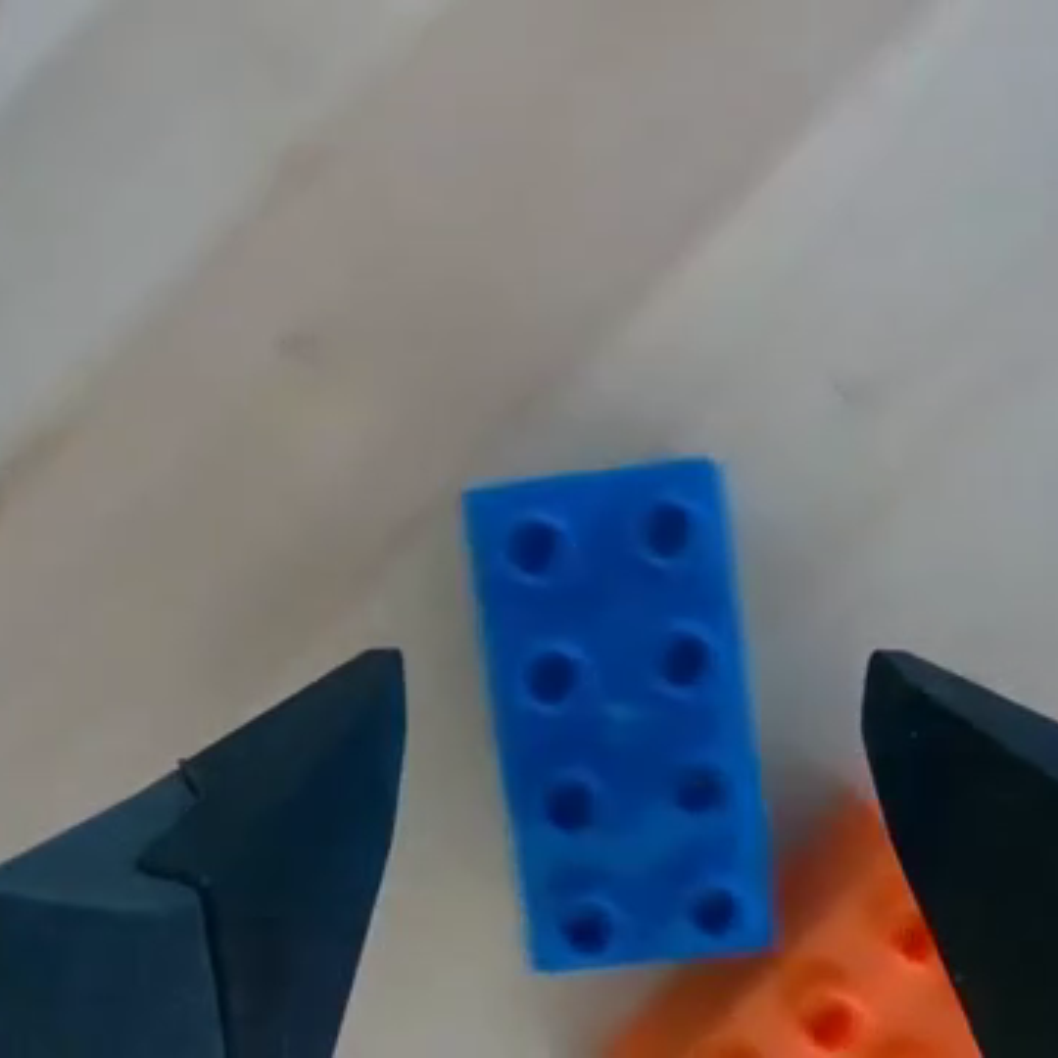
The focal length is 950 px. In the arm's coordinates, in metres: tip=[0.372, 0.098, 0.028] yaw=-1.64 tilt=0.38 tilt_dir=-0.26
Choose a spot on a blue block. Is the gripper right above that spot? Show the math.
Blue block: pixel (621, 706)
Where the gripper would land: (617, 698)
Gap right in the image ~ 0.000 m
Gap up in the image ~ -0.001 m
Image right, in the arm's axes = (cos(yaw), sin(yaw)) = (cos(-1.64), sin(-1.64)) = (-0.069, -0.998)
Image up, in the arm's axes = (-sin(yaw), cos(yaw)) = (0.998, -0.069)
Move = gap right * image right + gap up * image up = 0.000 * (-0.069, -0.998) + (-0.001) * (0.998, -0.069) = (-0.001, 0.000) m
Goal = tip + move = (0.372, 0.098) + (-0.001, 0.000) = (0.371, 0.098) m
Length of the move = sqrt((-0.001)**2 + 0.000**2) = 0.001 m
Lined up (within 0.02 m)? 0.001 < 0.02, so yes
